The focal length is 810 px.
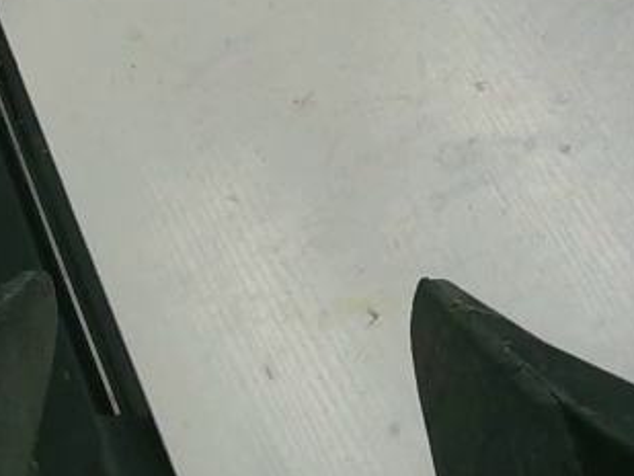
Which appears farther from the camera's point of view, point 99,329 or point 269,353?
point 99,329

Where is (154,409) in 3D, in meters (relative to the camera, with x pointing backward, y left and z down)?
(-0.356, 0.072, 0.075)

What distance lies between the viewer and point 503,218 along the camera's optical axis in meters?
0.330

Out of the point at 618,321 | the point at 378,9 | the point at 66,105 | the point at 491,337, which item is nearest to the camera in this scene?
the point at 491,337

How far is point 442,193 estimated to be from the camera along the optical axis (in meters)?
0.339

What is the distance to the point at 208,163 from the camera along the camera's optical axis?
37.3 cm

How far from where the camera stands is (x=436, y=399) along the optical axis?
0.137 m

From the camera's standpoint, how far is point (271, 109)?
1.214 feet

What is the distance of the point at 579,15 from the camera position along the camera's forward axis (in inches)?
13.31

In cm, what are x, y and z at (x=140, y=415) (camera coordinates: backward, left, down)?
(-36.1, 7.9, 7.9)

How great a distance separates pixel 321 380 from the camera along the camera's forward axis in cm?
33.7

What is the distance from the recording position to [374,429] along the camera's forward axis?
1.072ft

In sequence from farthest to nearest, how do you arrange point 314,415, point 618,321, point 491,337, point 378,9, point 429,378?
1. point 378,9
2. point 314,415
3. point 618,321
4. point 429,378
5. point 491,337

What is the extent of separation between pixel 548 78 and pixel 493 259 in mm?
78

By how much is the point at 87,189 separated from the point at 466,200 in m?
0.182

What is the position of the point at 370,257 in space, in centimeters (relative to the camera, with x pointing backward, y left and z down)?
(-34.2, -2.2, 0.8)

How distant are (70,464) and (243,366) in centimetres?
9.4

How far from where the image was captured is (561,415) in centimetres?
8.7

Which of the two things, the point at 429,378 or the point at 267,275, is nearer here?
the point at 429,378

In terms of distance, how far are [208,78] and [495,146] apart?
13.9cm

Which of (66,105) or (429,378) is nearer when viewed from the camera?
(429,378)

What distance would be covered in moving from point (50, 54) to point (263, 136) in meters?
0.136

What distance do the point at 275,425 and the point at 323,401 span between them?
0.023 m
